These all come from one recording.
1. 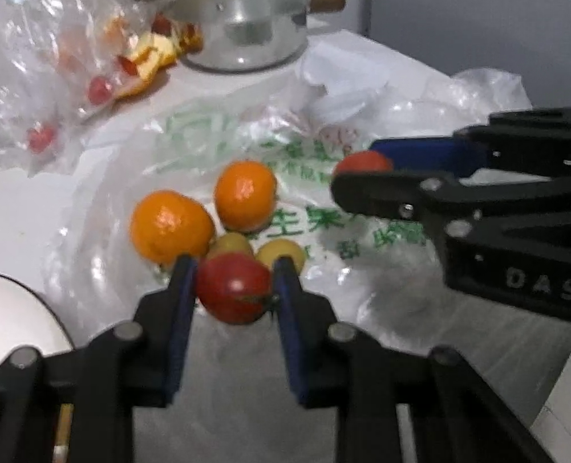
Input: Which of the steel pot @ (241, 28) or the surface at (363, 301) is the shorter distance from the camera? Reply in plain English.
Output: Looking at the steel pot @ (241, 28) and the surface at (363, 301), what sits nearer the lens is the surface at (363, 301).
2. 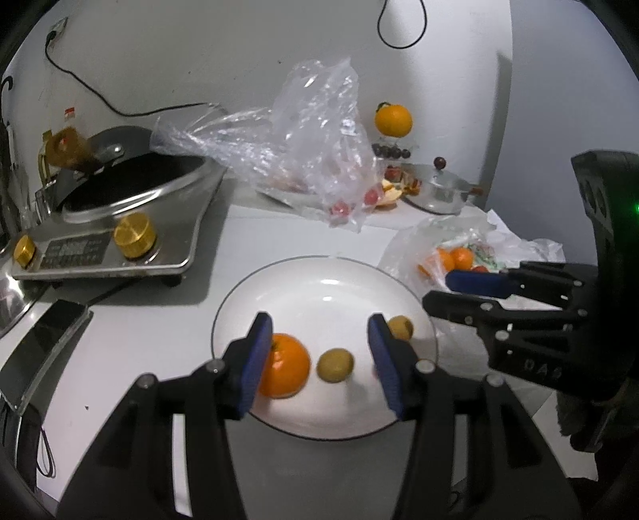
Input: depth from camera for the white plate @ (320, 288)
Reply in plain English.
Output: The white plate @ (320, 288) lies at roughly 9.5 inches from the camera.
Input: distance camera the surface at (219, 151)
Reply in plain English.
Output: The depth of the surface at (219, 151) is 13.3 inches.
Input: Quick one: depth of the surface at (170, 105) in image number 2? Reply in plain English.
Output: The depth of the surface at (170, 105) in image number 2 is 17.1 inches.
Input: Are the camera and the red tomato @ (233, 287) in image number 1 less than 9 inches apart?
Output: yes
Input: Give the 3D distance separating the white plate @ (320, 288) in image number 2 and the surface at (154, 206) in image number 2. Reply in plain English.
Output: From the white plate @ (320, 288) in image number 2 to the surface at (154, 206) in image number 2 it is 8.0 inches.
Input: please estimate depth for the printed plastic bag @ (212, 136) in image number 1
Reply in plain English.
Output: As far as I can tell, the printed plastic bag @ (212, 136) in image number 1 is 7.7 inches from the camera.
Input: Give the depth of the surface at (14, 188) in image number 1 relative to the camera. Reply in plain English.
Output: Looking through the camera, the surface at (14, 188) in image number 1 is about 8.8 inches away.
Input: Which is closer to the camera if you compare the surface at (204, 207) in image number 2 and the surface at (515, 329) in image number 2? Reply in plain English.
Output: Comparing the surface at (204, 207) in image number 2 with the surface at (515, 329) in image number 2, the nearer to the camera is the surface at (515, 329) in image number 2.
